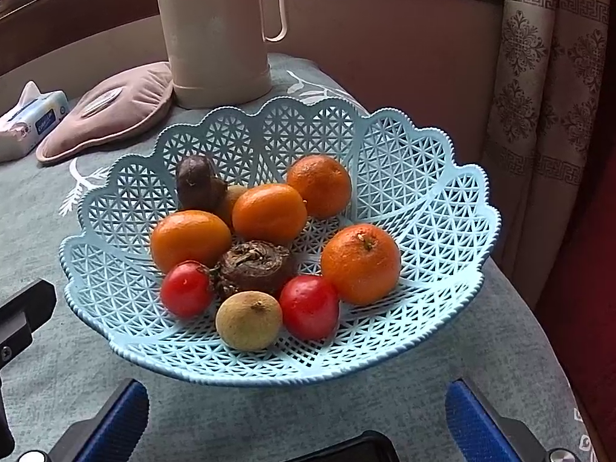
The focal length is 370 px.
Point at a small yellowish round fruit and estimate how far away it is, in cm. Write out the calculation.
Position in the image: (249, 316)
Edges: (215, 321), (281, 321)
Size in pixels = 281 - 215 = 66 px
Actual size ≈ 2.8 cm
Distance from the camera = focal length · actual size / size in pixels = 370 · 2.8 / 66 = 15.7 cm
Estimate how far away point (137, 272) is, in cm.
19.0
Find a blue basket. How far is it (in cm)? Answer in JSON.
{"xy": [406, 180], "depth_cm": 21.7}
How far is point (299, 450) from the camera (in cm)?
13.6
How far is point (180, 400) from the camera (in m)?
0.153
